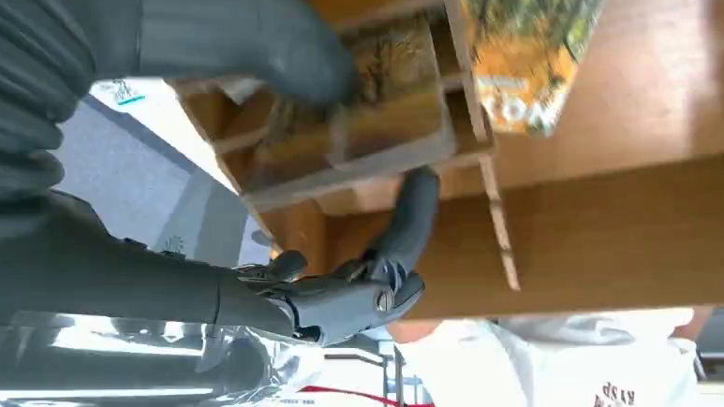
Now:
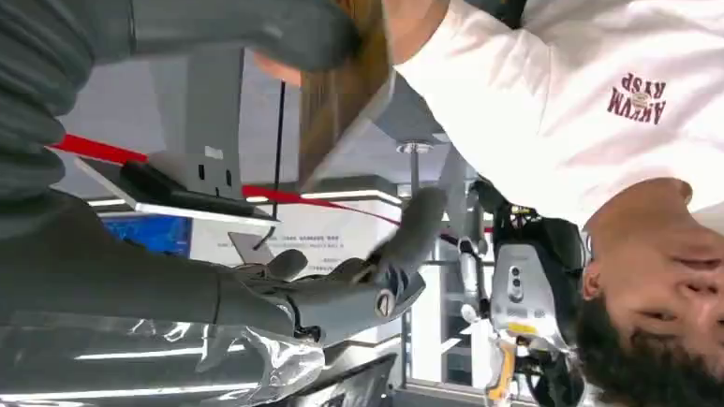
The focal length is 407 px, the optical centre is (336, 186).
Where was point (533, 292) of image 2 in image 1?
out of view
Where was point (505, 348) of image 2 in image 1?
out of view
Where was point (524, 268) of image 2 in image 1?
out of view
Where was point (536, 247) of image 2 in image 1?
out of view
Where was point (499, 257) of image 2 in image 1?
out of view
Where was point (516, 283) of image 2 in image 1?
out of view
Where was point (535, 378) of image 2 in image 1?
out of view
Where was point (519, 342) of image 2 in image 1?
out of view
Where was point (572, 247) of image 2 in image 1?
out of view
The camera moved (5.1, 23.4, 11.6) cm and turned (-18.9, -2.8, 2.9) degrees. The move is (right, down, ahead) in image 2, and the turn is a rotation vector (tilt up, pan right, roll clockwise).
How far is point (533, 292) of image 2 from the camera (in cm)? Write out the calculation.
Same point in image 1: out of view, so can't triangulate
Estimated depth: about 149.7 cm
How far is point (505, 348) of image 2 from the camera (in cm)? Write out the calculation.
Same point in image 1: out of view, so can't triangulate
Estimated depth: about 157.2 cm
